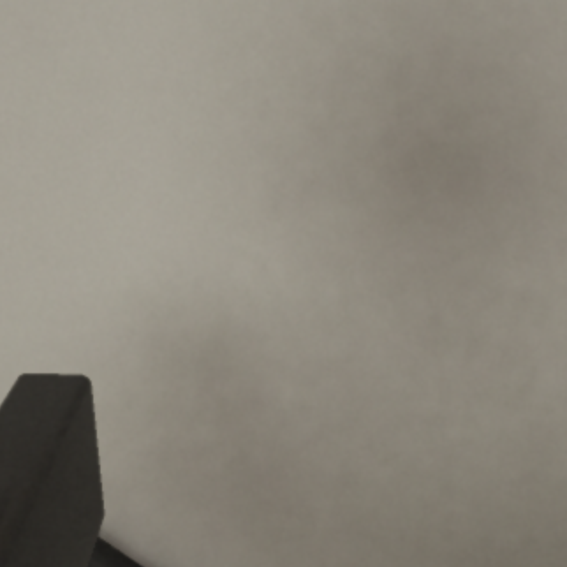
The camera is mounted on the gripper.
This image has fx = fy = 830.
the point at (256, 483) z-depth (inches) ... 6
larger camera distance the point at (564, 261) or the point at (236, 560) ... point at (236, 560)
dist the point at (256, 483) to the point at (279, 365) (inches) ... 1
